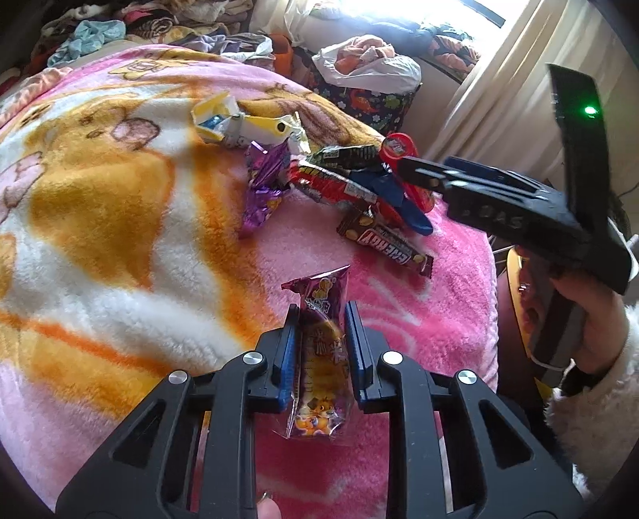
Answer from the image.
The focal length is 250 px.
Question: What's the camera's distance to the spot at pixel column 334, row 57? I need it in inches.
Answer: The depth is 33in.

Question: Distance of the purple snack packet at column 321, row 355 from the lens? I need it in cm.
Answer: Roughly 10cm.

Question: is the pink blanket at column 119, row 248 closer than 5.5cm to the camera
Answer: No.

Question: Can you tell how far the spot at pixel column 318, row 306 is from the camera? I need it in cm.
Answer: The depth is 10cm.

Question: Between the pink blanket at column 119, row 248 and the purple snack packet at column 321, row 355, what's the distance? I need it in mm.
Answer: ~125mm

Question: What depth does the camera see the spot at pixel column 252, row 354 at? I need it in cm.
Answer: Roughly 8cm from the viewpoint.

